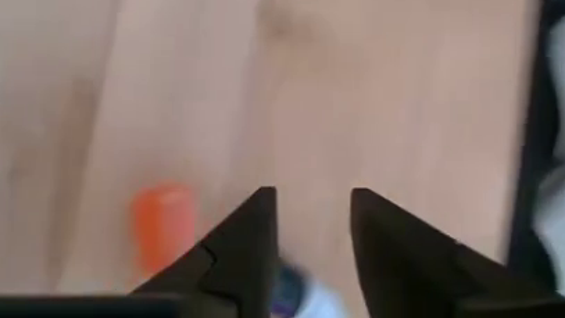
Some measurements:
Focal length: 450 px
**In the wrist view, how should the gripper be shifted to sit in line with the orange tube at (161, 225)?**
Left by 4.7 cm, down by 2.2 cm

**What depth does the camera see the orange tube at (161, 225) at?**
14.4 cm

